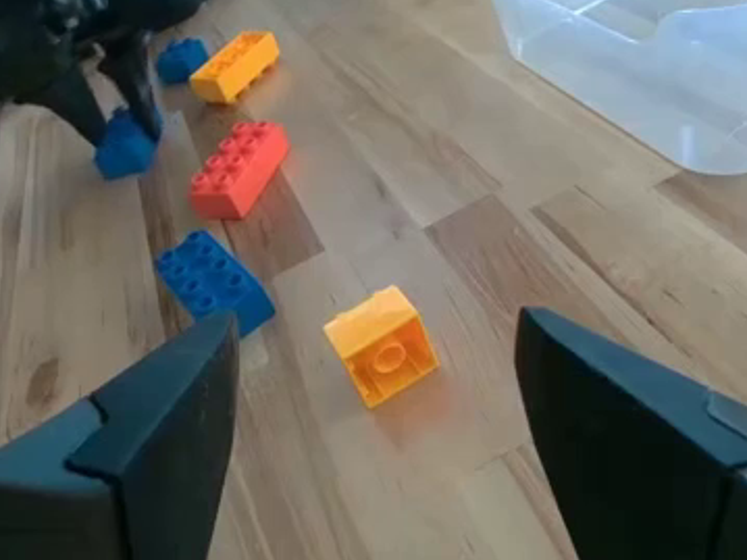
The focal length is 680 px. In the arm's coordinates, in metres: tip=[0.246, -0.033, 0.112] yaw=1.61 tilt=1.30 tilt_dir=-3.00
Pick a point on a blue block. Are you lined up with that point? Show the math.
Blue block: pixel (213, 284)
Where the gripper would land if lowered vertically: below the image
Offset right in the image ≈ -0.102 m
Offset up in the image ≈ 0.157 m
Image right, in the arm's axes = (cos(yaw), sin(yaw)) = (cos(1.61), sin(1.61)) = (-0.039, 0.999)
Image up, in the arm's axes = (-sin(yaw), cos(yaw)) = (-0.999, -0.039)
Move = offset right · image right + offset up · image up = -0.102 · (-0.039, 0.999) + 0.157 · (-0.999, -0.039) = (-0.153, -0.108) m
Goal = tip + move = (0.246, -0.033) + (-0.153, -0.108) = (0.093, -0.141) m
Length of the move = √((-0.153)² + (-0.108)²) = 0.187 m
Lined up (within 0.02 m)? 0.187 ≥ 0.02, so no
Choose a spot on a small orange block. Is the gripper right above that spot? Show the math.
Small orange block: pixel (379, 336)
Where the gripper would land if lowered vertically: below the image
Offset right in the image ≈ -0.023 m
Offset up in the image ≈ 0.091 m
Image right, in the arm's axes = (cos(yaw), sin(yaw)) = (cos(1.61), sin(1.61)) = (-0.039, 0.999)
Image up, in the arm's axes = (-sin(yaw), cos(yaw)) = (-0.999, -0.039)
Move = offset right · image right + offset up · image up = -0.023 · (-0.039, 0.999) + 0.091 · (-0.999, -0.039) = (-0.090, -0.027) m
Goal = tip + move = (0.246, -0.033) + (-0.090, -0.027) = (0.156, -0.060) m
Length of the move = √((-0.090)² + (-0.027)²) = 0.094 m
Lined up (within 0.02 m)? 0.094 ≥ 0.02, so no
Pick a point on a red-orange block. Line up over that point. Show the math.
Red-orange block: pixel (232, 180)
Where the gripper would land if lowered vertically: below the image
Offset right in the image ≈ -0.099 m
Offset up in the image ≈ 0.236 m
Image right, in the arm's axes = (cos(yaw), sin(yaw)) = (cos(1.61), sin(1.61)) = (-0.039, 0.999)
Image up, in the arm's axes = (-sin(yaw), cos(yaw)) = (-0.999, -0.039)
Move = offset right · image right + offset up · image up = -0.099 · (-0.039, 0.999) + 0.236 · (-0.999, -0.039) = (-0.232, -0.108) m
Goal = tip + move = (0.246, -0.033) + (-0.232, -0.108) = (0.014, -0.141) m
Length of the move = √((-0.232)² + (-0.108)²) = 0.256 m
Already lined up (within 0.02 m)? 0.256 ≥ 0.02, so no
